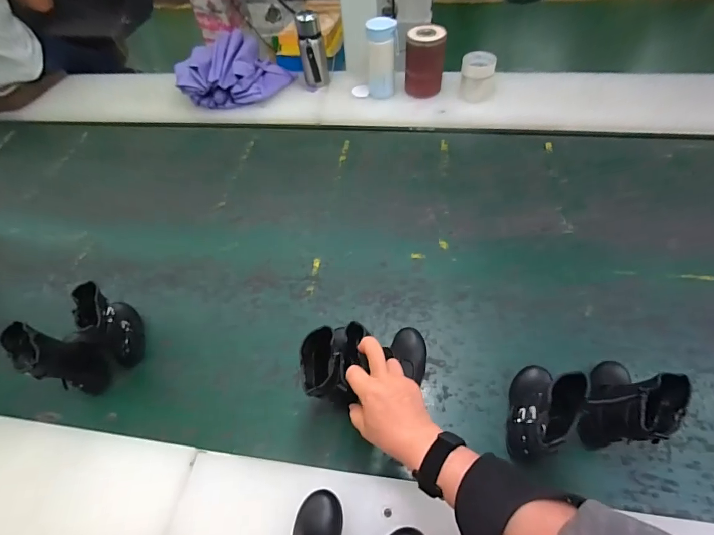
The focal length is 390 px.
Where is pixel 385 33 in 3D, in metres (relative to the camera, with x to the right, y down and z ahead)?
(0.074, -0.600, 0.999)

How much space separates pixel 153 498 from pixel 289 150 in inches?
33.47

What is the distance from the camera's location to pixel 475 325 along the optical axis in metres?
0.721

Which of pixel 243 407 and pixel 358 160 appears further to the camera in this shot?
pixel 358 160

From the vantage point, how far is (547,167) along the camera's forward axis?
94.9 centimetres

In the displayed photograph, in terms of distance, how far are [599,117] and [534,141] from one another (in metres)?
0.188

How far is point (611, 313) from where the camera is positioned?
27.57 inches

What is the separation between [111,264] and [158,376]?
1.059ft

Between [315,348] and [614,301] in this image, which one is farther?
[614,301]

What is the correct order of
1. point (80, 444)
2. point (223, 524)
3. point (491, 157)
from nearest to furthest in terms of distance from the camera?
point (223, 524) < point (80, 444) < point (491, 157)

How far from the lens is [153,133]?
1.149 meters

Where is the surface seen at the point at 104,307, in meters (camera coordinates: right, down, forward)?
(-0.394, 0.063, 0.608)

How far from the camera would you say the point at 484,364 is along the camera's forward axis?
0.667 metres

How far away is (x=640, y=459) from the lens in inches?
22.07

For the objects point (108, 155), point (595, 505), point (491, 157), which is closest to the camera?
point (595, 505)

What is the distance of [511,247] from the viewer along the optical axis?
2.663ft

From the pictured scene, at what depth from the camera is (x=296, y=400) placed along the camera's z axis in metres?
0.647

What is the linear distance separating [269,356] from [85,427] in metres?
0.312

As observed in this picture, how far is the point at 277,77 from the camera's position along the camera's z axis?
1.179 metres

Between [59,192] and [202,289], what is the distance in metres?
0.551

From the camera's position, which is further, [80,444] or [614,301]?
[614,301]

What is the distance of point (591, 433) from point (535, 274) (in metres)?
0.311

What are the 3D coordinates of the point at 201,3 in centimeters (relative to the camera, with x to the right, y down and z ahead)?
(-49.0, -83.5, 122.9)
